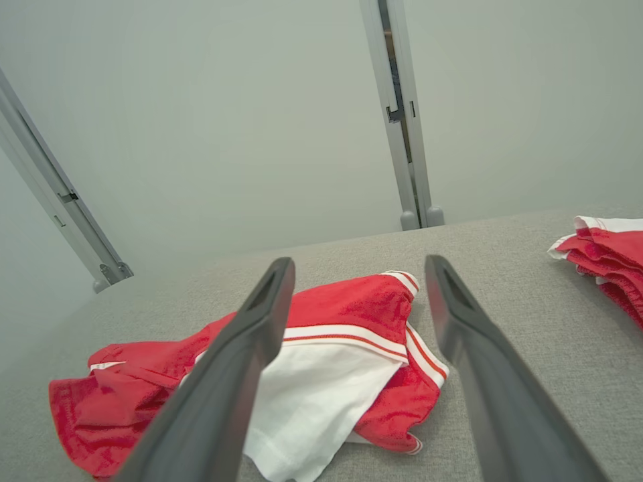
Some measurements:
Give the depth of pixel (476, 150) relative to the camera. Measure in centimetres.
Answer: Around 74.9 centimetres.
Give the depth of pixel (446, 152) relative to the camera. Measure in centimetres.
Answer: Around 76.9 centimetres.
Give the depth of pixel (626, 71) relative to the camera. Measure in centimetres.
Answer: Around 59.4 centimetres.
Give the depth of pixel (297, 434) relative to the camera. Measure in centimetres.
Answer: Around 22.2 centimetres.
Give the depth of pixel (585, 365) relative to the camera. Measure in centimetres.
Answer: Around 22.8 centimetres.
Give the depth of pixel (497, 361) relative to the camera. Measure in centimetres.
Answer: Around 6.8 centimetres.
